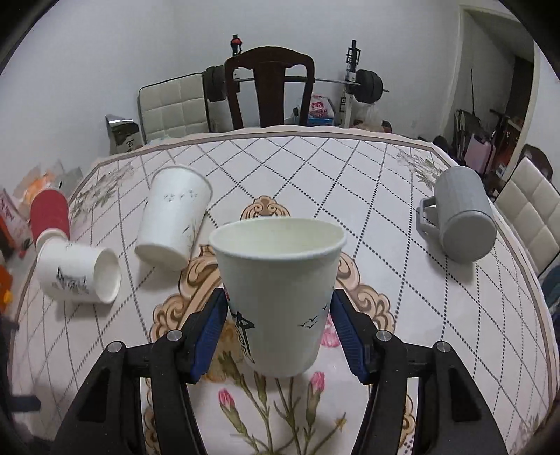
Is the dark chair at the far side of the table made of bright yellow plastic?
No, the chair at the far side of the table is dark brown and appears to be wooden.
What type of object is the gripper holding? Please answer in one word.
Cup
Give me the depth of the surface at [169, 86]. I need it in centimeters. Round it. Digits only.
82
how much farther is the round table @ [385, 168] compared to the grey mug @ [461, 218]
I need it in centimeters. Round it. Digits only.
16
Give me the range from the camera to the white paper cup @ [276, 290]. I need it in centimeters. Round it. Digits only.
8
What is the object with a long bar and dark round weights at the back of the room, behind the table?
A barbell
